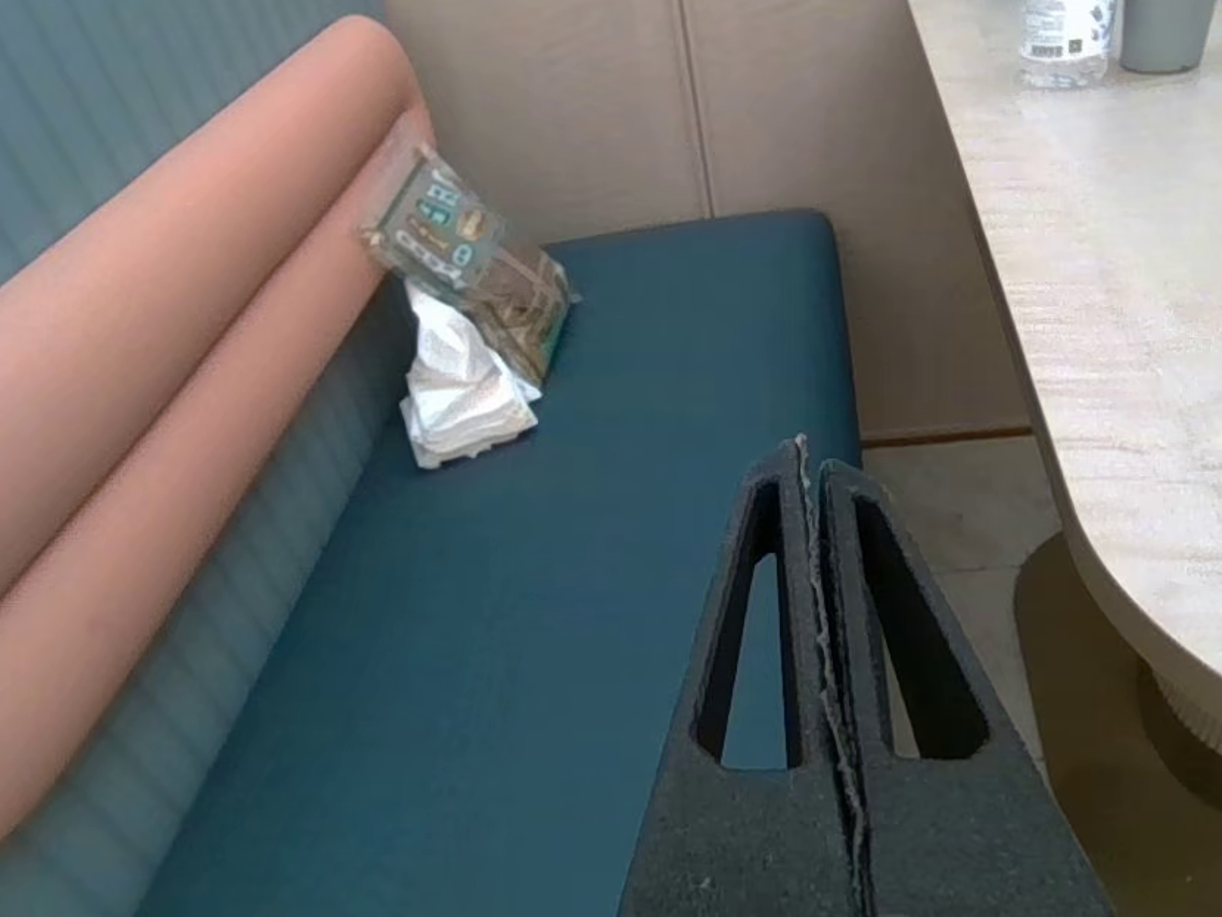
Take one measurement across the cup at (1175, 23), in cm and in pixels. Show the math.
True span ≈ 6.5 cm
Opposite edges: (1122, 21), (1209, 25)
Span in the image = √((1209 − 1122)² + (25 − 21)²) = 87 px
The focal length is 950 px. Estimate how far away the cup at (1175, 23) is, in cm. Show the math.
Distance = focal length × true span ÷ span in the image = 950 × 6.5 ÷ 87 = 71.0 cm
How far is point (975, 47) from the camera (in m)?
0.87
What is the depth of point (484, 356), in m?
1.05
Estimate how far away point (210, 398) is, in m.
0.74
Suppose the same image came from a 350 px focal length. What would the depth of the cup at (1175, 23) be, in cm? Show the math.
Distance = focal length × true span ÷ span in the image = 350 × 6.5 ÷ 87 = 26.1 cm
